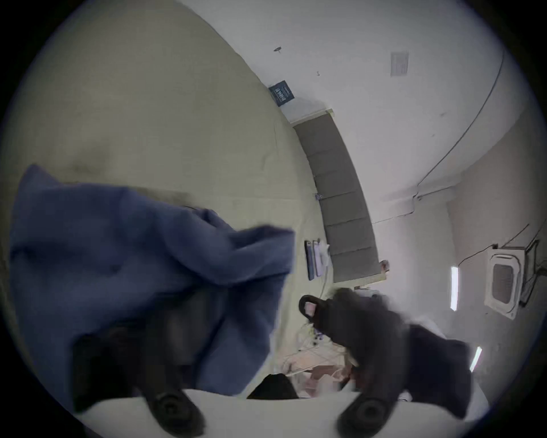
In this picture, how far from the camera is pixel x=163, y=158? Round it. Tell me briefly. About 6 inches.
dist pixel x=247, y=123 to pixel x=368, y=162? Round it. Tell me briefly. 85 inches or so.
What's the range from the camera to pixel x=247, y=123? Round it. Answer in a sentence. It's 14 inches away.
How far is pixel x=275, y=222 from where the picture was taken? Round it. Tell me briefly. 15 inches or so.
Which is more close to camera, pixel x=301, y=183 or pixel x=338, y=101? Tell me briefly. Pixel x=301, y=183, I think.
